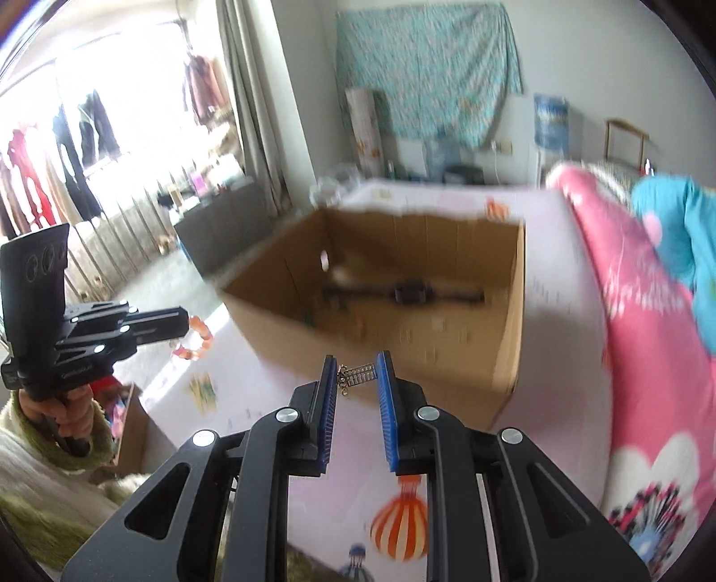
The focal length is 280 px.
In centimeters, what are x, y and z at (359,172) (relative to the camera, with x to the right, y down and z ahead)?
(2.8, -91.5, 189.5)

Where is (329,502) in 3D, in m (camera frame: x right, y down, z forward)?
(-0.024, 0.186, 0.198)

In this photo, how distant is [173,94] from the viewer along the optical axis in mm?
1486

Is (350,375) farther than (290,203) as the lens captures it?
No

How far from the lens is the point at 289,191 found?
73.48 inches

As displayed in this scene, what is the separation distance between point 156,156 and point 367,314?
242.4 cm

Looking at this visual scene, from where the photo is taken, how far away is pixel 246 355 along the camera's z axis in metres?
0.352

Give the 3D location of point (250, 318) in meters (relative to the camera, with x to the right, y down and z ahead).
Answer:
(-0.109, 0.022, 0.271)

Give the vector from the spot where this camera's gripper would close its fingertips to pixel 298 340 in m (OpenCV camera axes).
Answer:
(-0.053, 0.004, 0.114)

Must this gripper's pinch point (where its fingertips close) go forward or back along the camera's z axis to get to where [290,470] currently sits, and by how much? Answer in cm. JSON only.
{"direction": "back", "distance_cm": 6.3}

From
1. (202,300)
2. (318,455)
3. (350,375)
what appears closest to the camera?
(318,455)

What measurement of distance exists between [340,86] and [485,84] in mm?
1066

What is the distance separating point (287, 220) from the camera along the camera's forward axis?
178.4 centimetres

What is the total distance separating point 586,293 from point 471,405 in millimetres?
280

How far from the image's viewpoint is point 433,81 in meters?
1.397

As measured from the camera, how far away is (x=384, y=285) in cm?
40.1

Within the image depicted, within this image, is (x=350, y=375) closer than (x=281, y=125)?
Yes

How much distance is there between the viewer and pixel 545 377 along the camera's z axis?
0.777 ft

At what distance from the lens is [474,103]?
1397mm

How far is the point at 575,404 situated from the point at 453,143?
6.112ft

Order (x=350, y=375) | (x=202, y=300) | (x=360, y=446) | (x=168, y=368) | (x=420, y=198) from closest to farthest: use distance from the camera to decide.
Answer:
(x=350, y=375)
(x=360, y=446)
(x=168, y=368)
(x=420, y=198)
(x=202, y=300)

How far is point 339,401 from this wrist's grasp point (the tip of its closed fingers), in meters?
0.169

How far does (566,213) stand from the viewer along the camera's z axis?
434 mm

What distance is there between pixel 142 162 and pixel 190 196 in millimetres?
792

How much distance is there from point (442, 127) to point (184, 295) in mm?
2014

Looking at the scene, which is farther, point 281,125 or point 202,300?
point 281,125

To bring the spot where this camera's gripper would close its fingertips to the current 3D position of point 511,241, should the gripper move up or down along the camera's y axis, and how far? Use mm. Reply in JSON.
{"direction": "up", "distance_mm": 103}
